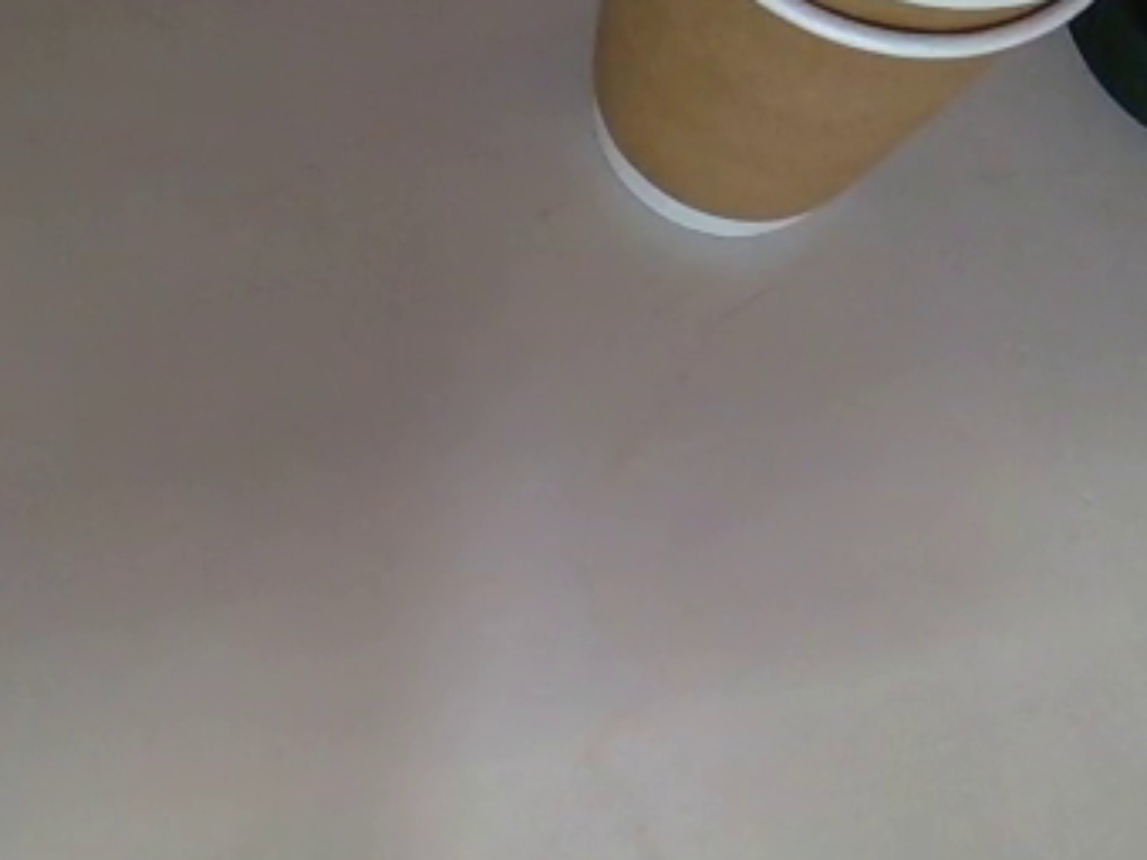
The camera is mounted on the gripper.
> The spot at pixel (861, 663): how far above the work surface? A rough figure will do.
It's 0 cm up.
